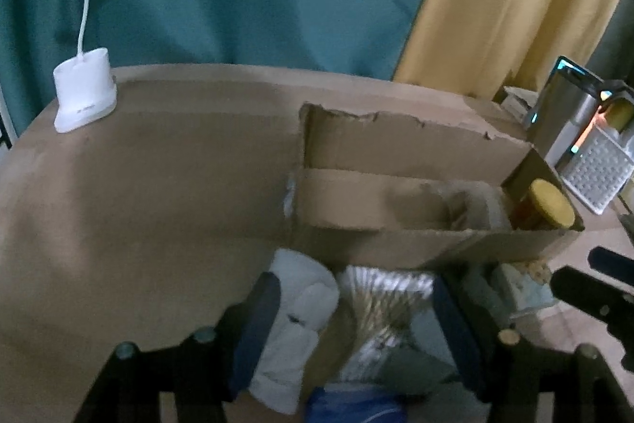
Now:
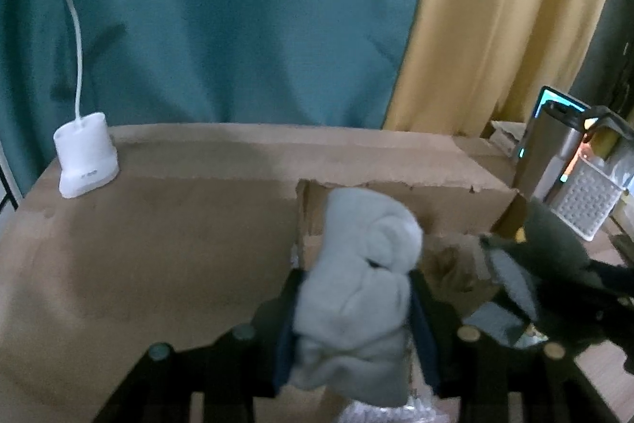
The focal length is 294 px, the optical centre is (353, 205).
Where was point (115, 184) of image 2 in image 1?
[111, 118]
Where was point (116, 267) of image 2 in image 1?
[101, 198]
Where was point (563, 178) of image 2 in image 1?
[574, 149]
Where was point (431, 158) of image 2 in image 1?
[440, 113]
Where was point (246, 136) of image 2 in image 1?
[250, 78]
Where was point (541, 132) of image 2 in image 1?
[554, 99]
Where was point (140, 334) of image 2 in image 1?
[116, 267]
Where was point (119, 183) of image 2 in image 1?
[115, 117]
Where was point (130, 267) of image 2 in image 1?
[115, 198]
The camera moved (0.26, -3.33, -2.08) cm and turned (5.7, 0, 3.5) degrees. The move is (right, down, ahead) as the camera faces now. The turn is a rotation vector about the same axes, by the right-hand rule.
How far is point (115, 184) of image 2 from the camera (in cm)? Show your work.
Same point in image 1: (111, 118)
Lens distortion: too large to triangulate
Depth by eye ~ 29.6 cm
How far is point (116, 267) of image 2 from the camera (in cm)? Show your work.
Same point in image 1: (101, 198)
Lens distortion: too large to triangulate
Depth by eye ~ 21.5 cm
